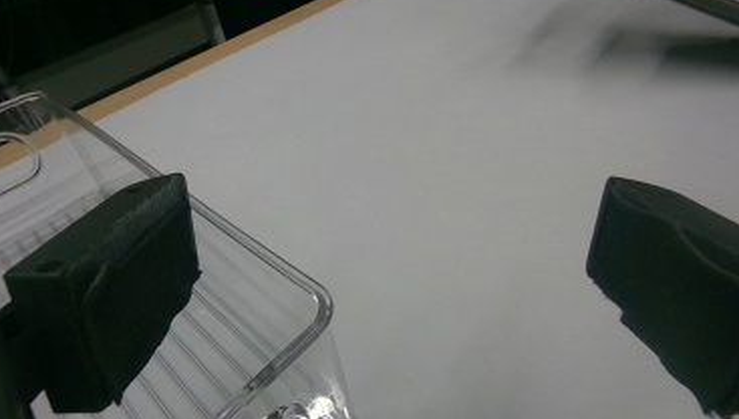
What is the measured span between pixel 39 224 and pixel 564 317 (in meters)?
0.297

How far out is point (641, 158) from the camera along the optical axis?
0.844 feet

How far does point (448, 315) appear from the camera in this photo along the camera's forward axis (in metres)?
0.191

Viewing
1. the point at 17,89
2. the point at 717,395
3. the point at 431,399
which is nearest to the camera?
the point at 717,395

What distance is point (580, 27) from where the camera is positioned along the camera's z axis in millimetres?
411

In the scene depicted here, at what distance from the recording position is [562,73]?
1.140 ft

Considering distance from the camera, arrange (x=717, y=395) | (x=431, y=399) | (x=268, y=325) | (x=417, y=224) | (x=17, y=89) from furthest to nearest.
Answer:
(x=17, y=89)
(x=417, y=224)
(x=268, y=325)
(x=431, y=399)
(x=717, y=395)

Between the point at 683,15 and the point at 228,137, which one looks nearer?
the point at 228,137

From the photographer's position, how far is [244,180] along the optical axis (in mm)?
288

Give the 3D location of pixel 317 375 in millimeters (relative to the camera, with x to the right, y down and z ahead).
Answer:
(-15, 48, 126)

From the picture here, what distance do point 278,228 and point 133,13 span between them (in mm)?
1790

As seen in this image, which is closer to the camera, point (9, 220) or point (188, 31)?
point (9, 220)

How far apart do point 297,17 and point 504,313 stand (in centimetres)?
53.8

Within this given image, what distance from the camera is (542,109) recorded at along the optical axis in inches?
12.27

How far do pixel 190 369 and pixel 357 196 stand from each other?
0.129m

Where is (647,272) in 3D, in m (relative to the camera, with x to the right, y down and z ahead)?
(0.050, 0.011, 0.079)

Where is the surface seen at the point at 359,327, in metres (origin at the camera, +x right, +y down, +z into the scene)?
(-0.004, 0.052, 0.191)

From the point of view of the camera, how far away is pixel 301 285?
12.2 cm

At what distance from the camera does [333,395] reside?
0.140 meters

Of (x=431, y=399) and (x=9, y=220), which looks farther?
(x=9, y=220)

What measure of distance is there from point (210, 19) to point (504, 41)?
1623 mm

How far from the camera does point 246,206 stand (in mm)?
266

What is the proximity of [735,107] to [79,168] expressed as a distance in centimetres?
42.6
